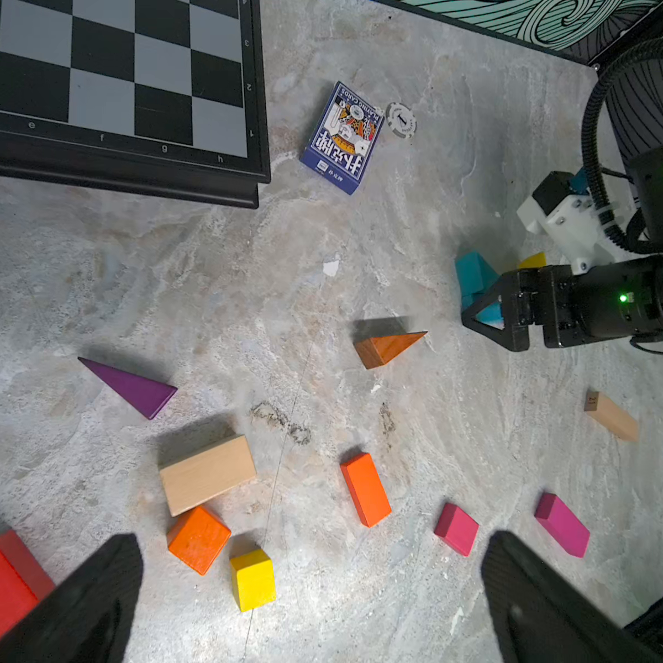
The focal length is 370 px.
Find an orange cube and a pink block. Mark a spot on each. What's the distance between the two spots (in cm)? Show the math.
Orange cube: pixel (198, 540), depth ≈ 23.6 cm
Pink block: pixel (457, 528), depth ≈ 33.1 cm
Offset across the image ≈ 20.6 cm
Depth offset = 33.1 − 23.6 = 9.5 cm
Straight-line distance = √(offset across the image² + depth offset²) = √(20.6² + 9.5²) = 22.7 cm
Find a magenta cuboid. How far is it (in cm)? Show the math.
Position in the image: (561, 524)
Edge pixels: (539, 499), (585, 550)
Size in pixels = √((585 − 539)² + (550 − 499)²) = 69 px
Actual size ≈ 6.8 cm
Depth = focal length × actual size ÷ size in pixels = 370 × 6.8 ÷ 69 = 36.5 cm
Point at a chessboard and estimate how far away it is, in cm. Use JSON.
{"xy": [16, 75], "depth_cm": 23.6}
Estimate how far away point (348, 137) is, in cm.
35.3
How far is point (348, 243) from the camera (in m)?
0.35
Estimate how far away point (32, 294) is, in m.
0.25
